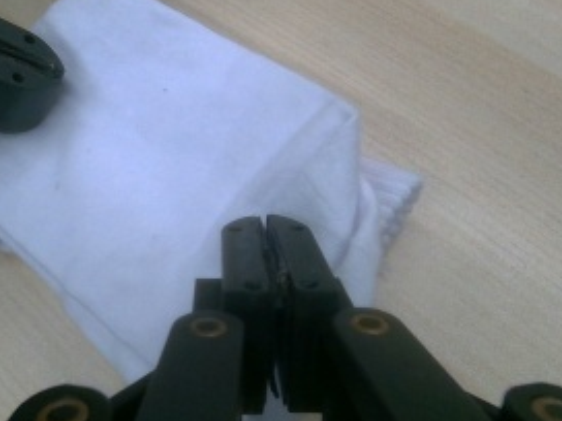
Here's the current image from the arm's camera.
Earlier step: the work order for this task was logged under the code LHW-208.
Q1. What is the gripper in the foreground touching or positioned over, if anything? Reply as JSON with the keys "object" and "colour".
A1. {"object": "cloth", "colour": "white"}

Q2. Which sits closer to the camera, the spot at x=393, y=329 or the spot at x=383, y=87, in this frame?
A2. the spot at x=393, y=329

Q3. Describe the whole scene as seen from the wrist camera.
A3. A pale, whitish piece of folded fabric lies on a light wood-grain surface. A black gripper with its two fingers close together reaches in from the bottom of the view, over the fabric. Another black mechanical part is partly visible at the upper left.

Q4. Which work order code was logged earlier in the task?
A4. LHW-208

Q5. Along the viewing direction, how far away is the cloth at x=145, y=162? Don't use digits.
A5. four inches

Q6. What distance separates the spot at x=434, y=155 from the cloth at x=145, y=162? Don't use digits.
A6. three inches

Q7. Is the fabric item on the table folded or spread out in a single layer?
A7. Folded

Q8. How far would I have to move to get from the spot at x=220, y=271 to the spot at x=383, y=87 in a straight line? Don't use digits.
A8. three inches

